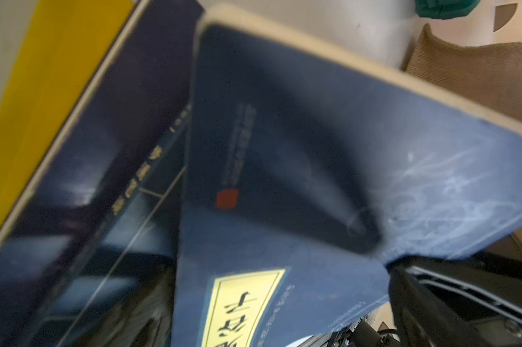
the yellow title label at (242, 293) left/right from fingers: Left: 0.02 meters
